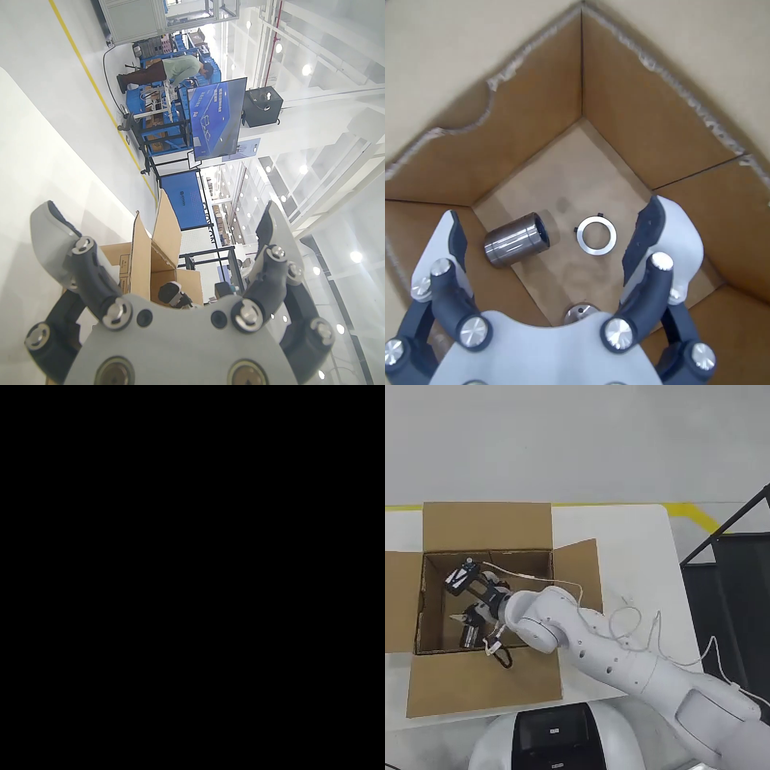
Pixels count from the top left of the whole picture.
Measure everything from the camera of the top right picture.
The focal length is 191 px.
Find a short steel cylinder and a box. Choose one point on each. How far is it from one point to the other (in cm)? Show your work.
Short steel cylinder: at (516, 241), depth ≈ 22.2 cm
Box: at (644, 98), depth ≈ 14.9 cm
Offset in the image plane ≈ 17.6 cm
Depth offset = 22.2 - 14.9 = 7.3 cm
Distance = √(offset in the image plane² + depth offset²) = √(17.6² + 7.3²) = 19.1 cm
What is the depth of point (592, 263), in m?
0.255
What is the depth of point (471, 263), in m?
0.199
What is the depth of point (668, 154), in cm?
17.3
